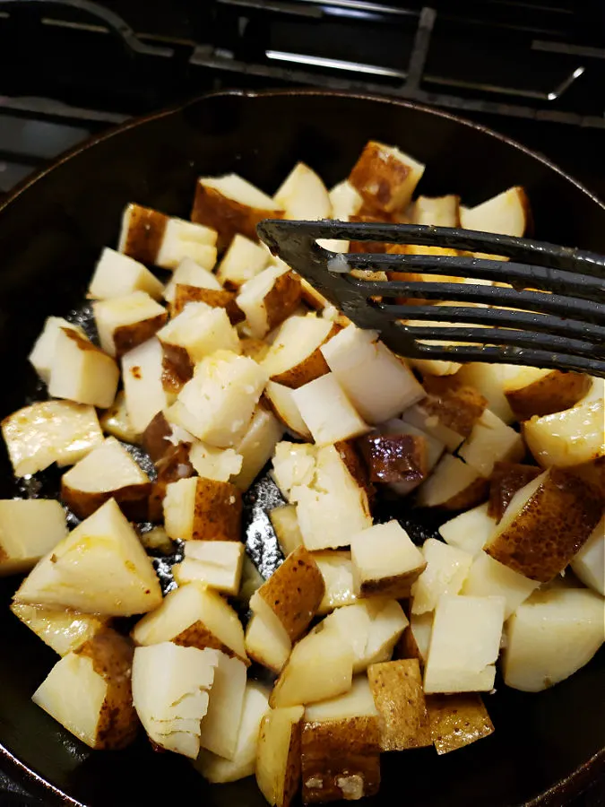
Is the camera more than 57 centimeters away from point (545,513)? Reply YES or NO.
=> NO
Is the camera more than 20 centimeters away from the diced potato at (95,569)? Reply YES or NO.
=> YES
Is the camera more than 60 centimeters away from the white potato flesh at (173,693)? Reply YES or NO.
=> NO
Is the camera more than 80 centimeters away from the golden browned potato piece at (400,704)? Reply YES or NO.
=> NO
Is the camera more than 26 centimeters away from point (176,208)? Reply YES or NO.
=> YES
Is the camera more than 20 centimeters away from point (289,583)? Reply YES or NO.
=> YES
